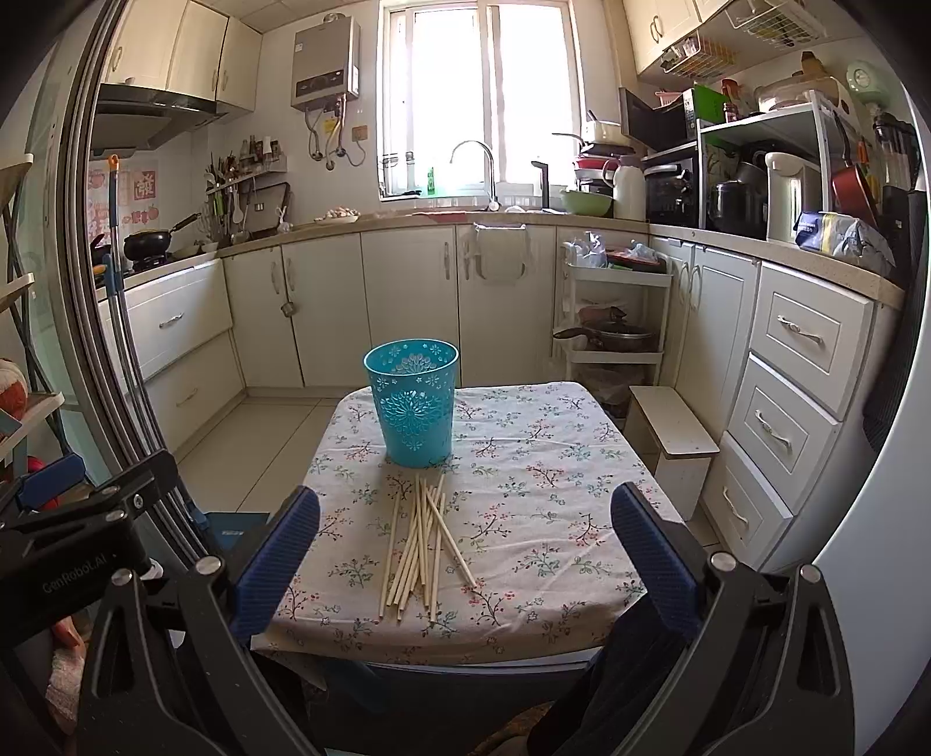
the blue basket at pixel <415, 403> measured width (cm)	10.8
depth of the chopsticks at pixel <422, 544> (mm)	367
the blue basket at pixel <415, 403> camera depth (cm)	45.0
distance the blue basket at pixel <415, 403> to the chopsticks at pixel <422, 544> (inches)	6.9
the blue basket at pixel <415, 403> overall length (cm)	19.4
